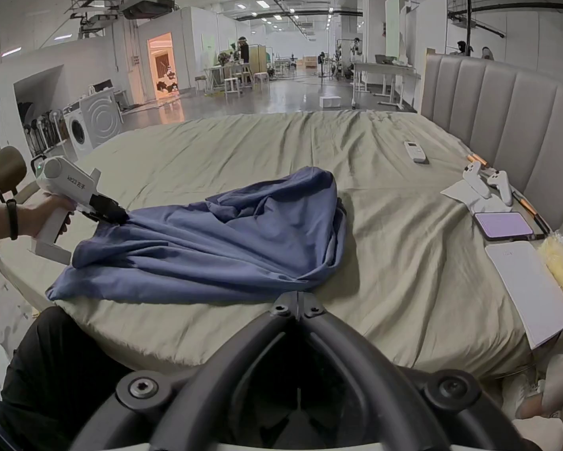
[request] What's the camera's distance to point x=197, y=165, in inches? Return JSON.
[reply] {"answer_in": 24.7}
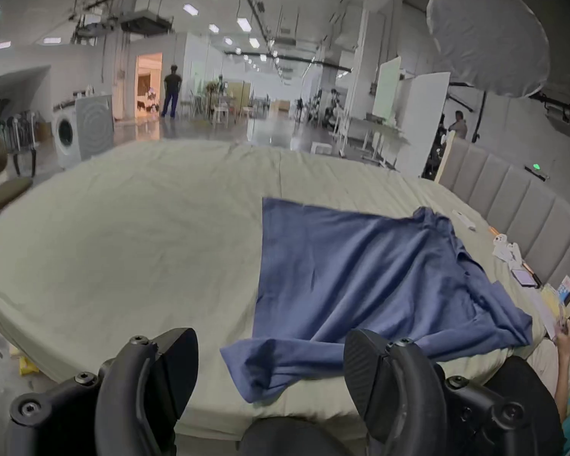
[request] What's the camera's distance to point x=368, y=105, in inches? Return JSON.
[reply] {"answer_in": 198.3}
